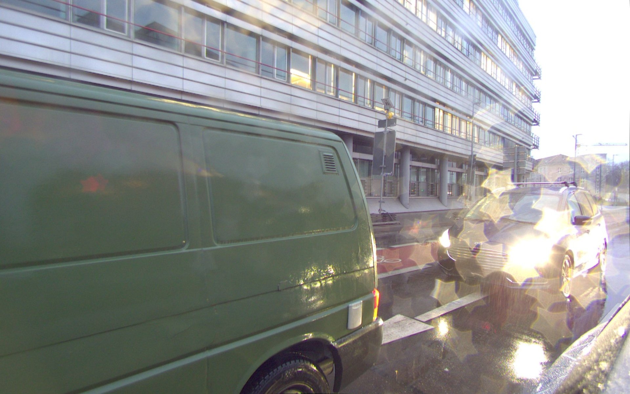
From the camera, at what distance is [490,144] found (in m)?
31.0

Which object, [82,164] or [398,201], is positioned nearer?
[82,164]

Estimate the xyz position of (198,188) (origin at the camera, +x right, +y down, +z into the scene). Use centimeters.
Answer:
(-49, -2, 142)

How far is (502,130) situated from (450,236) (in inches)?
1301

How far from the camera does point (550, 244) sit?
4.66 metres

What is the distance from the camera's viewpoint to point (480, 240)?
4941 mm

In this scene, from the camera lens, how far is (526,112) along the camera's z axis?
40.2m

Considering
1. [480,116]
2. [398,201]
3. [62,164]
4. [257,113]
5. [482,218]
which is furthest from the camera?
[480,116]

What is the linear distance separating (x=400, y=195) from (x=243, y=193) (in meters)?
21.3

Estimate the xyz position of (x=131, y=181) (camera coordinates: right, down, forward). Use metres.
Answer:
(-0.64, -0.04, 1.16)

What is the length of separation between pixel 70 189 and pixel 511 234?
216 inches

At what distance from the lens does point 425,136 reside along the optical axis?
21.6m

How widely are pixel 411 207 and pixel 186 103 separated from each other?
2138 centimetres

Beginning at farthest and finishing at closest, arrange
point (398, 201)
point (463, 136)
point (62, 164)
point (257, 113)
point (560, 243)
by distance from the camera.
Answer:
point (463, 136)
point (398, 201)
point (560, 243)
point (257, 113)
point (62, 164)

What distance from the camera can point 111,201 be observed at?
1194 millimetres

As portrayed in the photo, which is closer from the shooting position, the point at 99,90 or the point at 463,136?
the point at 99,90

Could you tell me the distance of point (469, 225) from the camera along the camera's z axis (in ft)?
18.4

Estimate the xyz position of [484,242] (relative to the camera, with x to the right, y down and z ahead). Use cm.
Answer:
(266, 72, 499)

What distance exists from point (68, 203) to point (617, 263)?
33.3 feet

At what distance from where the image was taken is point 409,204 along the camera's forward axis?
21.3 metres

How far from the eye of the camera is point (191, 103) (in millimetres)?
1502

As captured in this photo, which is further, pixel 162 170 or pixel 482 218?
pixel 482 218

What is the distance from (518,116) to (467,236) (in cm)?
3999
